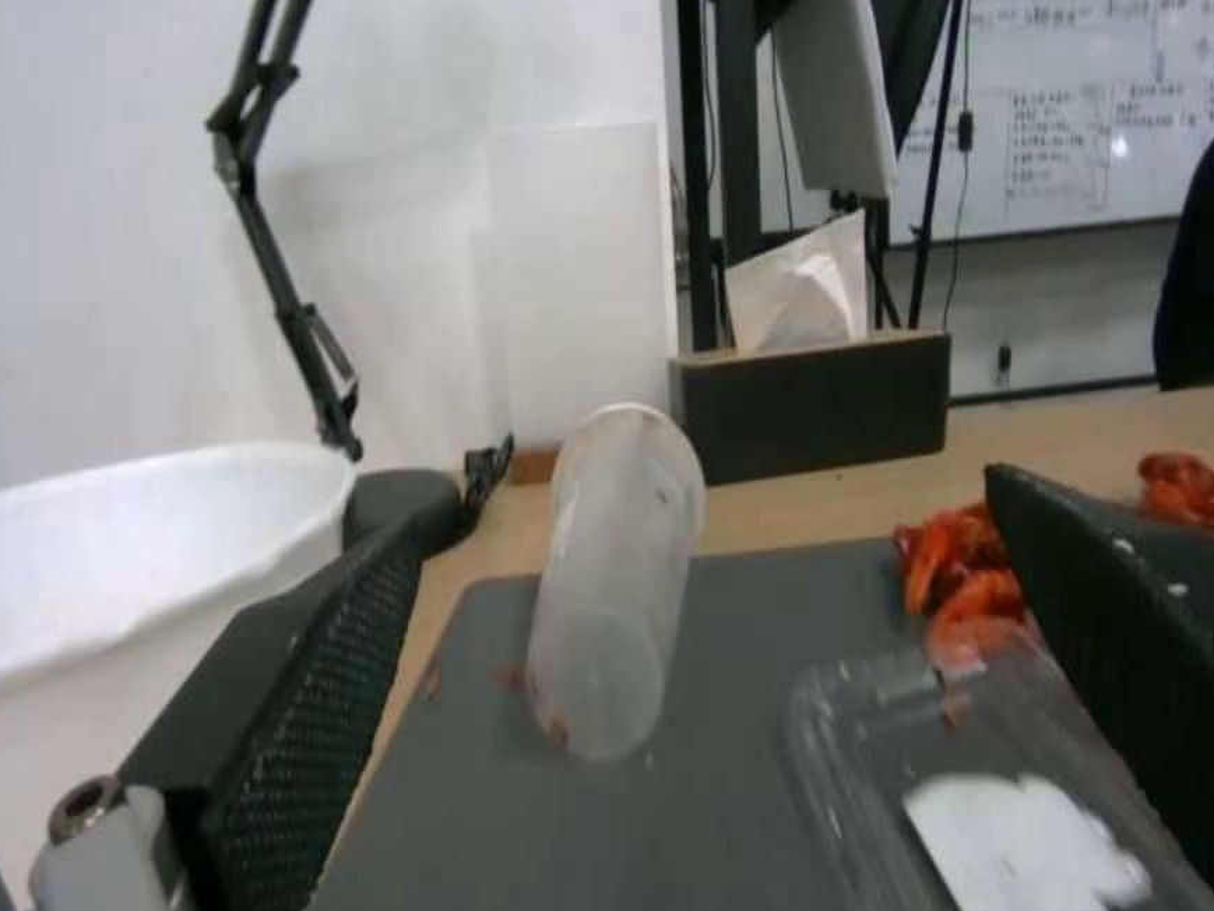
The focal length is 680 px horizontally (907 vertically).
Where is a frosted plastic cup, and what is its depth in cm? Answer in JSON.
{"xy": [611, 579], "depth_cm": 29.1}
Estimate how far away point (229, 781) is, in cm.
7.0
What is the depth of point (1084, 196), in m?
2.38
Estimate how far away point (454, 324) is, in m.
0.67
